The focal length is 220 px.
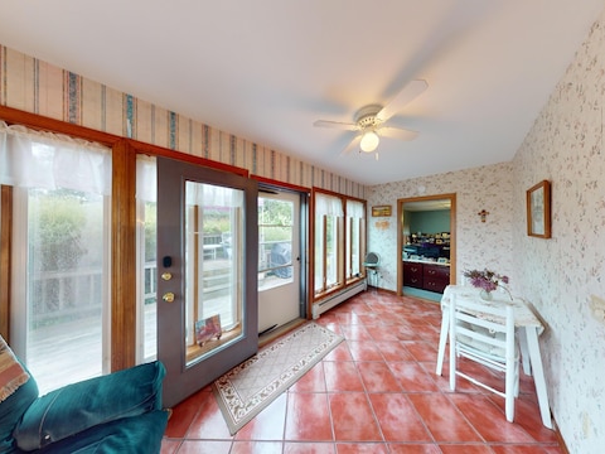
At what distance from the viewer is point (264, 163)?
2432 mm

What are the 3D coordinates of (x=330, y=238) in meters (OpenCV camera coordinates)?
(0.47, 0.20, 3.76)

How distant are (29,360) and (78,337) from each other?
8.0 inches

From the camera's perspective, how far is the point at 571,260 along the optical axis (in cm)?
128

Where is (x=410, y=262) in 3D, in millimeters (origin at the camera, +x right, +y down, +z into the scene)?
(2313, 769, 4845)

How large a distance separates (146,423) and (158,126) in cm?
178

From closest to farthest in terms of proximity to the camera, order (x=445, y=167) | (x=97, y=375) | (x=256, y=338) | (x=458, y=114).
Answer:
1. (x=97, y=375)
2. (x=458, y=114)
3. (x=256, y=338)
4. (x=445, y=167)

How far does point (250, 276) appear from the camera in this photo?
2.16 meters

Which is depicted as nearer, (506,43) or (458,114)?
(506,43)

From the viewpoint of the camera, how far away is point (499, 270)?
3.07 metres

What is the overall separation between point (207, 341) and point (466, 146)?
131 inches

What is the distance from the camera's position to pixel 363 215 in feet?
14.4

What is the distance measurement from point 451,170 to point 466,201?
0.50 m

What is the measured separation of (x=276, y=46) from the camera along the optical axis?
3.76ft

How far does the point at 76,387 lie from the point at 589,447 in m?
2.51

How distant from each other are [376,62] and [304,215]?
6.51 ft

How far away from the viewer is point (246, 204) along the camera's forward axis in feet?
6.89

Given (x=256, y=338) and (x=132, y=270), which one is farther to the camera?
(x=256, y=338)

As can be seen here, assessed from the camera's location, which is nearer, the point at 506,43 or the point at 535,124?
the point at 506,43

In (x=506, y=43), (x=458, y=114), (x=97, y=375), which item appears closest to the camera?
(x=506, y=43)

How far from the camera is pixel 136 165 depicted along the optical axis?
153 cm

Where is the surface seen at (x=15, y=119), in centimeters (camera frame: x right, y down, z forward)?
(-145, -55, 112)

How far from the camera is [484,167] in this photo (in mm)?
3150
